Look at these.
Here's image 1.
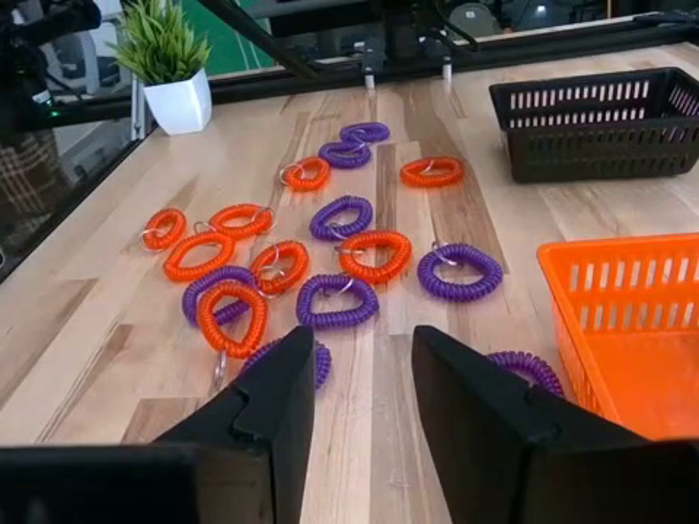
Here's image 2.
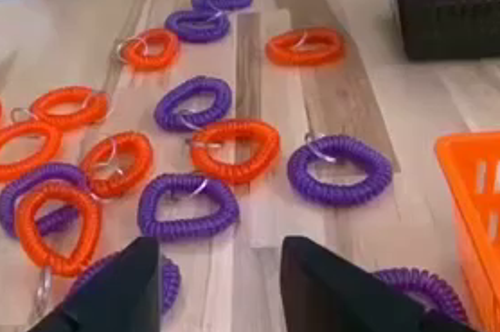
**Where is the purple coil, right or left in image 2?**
left

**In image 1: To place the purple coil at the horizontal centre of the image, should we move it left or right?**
left

